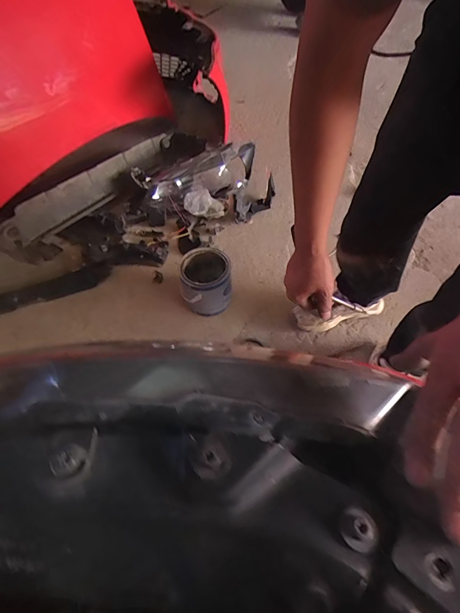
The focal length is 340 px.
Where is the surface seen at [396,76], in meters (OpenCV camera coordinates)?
(0.343, -0.474, 0.706)

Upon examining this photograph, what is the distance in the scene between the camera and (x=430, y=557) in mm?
176

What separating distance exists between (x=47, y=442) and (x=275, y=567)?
137 mm

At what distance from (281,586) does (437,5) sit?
662 mm

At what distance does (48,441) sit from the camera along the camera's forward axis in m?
0.19

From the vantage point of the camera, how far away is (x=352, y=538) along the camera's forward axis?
0.18m

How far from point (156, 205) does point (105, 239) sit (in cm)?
24.3

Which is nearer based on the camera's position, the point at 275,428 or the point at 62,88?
the point at 275,428

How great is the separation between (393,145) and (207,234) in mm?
845

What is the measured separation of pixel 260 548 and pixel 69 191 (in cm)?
134.5

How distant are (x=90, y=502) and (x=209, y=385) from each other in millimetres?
92

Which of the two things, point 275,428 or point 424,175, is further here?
point 424,175

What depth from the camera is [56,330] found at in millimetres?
1118

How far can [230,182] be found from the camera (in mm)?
1450

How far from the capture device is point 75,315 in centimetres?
113.4

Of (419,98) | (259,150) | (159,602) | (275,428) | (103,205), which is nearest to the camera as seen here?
(159,602)

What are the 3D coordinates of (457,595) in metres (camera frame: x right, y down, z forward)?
(0.111, 0.140, 0.166)

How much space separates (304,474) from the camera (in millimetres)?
202

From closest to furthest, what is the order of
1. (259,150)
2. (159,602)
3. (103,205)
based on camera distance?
(159,602), (103,205), (259,150)

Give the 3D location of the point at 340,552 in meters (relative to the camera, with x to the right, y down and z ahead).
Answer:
(0.057, 0.127, 0.176)

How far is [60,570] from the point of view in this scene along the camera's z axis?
0.15 metres

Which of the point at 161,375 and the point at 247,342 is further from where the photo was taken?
the point at 247,342

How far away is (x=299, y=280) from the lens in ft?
1.71
